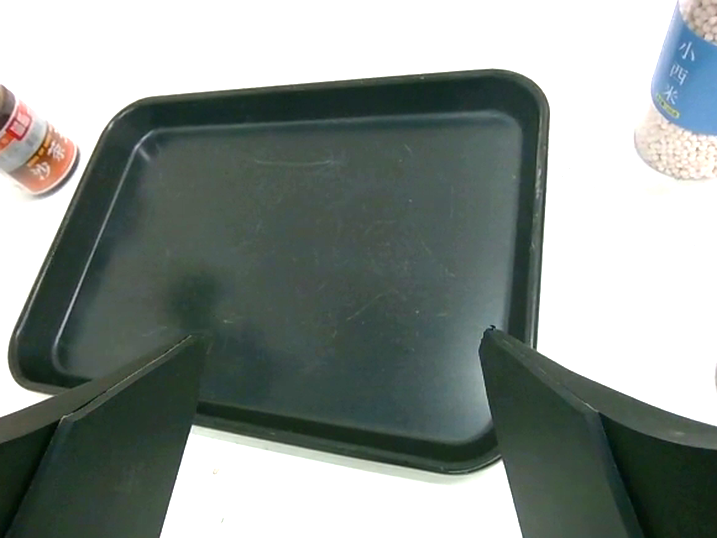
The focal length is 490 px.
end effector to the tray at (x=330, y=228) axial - 151 millimeters
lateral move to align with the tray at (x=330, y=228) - left: 11 millimeters
